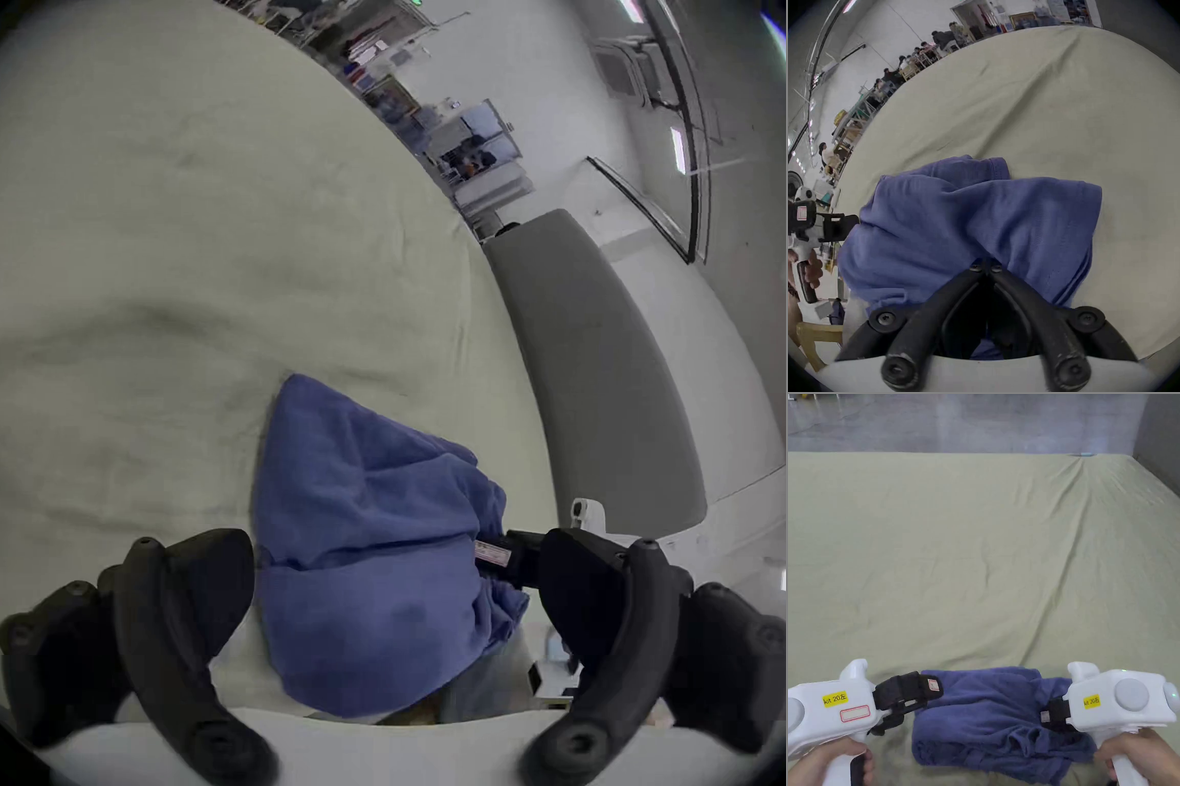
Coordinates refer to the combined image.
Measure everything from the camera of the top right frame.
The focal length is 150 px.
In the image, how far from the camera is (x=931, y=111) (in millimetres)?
284

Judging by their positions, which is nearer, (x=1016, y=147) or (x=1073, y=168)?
(x=1073, y=168)

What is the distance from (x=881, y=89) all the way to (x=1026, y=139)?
7.197 meters

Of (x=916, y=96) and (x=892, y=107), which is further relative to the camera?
(x=892, y=107)

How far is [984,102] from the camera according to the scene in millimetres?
207

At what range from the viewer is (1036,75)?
0.616 feet

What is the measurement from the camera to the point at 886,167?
26.9cm

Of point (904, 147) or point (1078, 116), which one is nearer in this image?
point (1078, 116)

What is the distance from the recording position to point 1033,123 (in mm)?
149

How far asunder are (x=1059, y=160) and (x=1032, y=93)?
0.126 metres

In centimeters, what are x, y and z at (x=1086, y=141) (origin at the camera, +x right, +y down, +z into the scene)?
(10.2, -5.4, 11.4)

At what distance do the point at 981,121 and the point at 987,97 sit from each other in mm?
68

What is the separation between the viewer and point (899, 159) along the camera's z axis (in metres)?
0.253

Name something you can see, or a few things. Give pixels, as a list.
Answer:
- shirt [953, 218]

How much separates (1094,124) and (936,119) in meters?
0.265

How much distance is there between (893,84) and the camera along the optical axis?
3710 mm

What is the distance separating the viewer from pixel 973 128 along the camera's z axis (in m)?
0.188

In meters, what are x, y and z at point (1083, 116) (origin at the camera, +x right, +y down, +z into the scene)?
(0.115, -0.092, 0.124)
